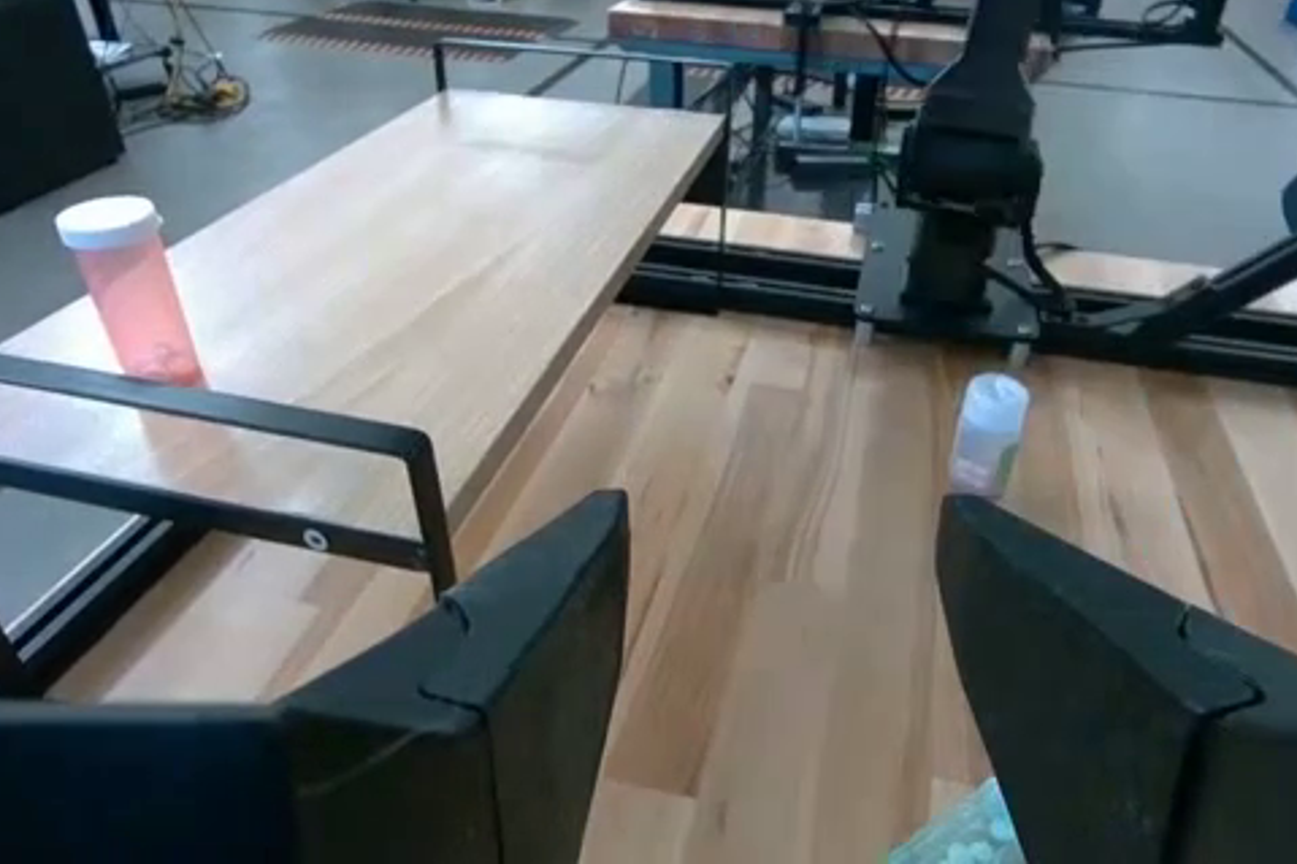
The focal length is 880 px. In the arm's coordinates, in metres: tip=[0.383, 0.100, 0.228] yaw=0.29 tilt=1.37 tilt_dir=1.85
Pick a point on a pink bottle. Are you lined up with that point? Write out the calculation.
Pink bottle: pixel (109, 228)
Where the gripper would land if lowered vertically: below the image
Gap right in the image ≈ -0.192 m
Gap up in the image ≈ 0.162 m
Image right, in the arm's axes = (cos(yaw), sin(yaw)) = (cos(0.29), sin(0.29)) = (0.958, 0.286)
Image up, in the arm's axes = (-sin(yaw), cos(yaw)) = (-0.286, 0.958)
Move = gap right · image right + gap up · image up = -0.192 · (0.958, 0.286) + 0.162 · (-0.286, 0.958) = (-0.230, 0.100) m
New position = tip + move = (0.383, 0.100) + (-0.230, 0.100) = (0.153, 0.200) m
Length of the move = √((-0.230)² + 0.100²) = 0.251 m
Lined up (within 0.02 m)? 0.251 ≥ 0.02, so no
